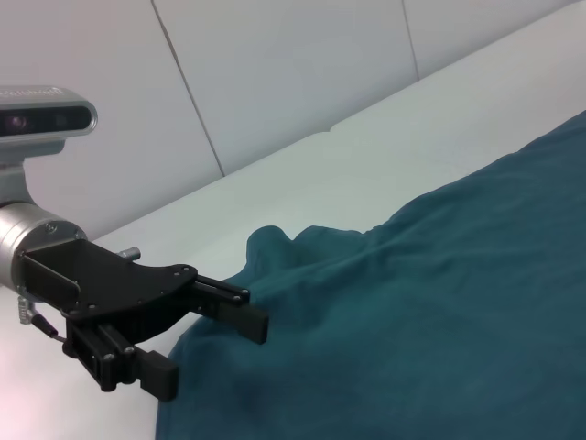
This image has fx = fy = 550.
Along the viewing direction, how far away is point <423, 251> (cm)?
47.9
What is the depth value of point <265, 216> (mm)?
676
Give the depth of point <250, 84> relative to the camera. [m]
0.855
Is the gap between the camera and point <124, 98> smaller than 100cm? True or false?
True
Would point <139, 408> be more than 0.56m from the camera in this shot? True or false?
False
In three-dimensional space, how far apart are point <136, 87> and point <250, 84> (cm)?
17.0
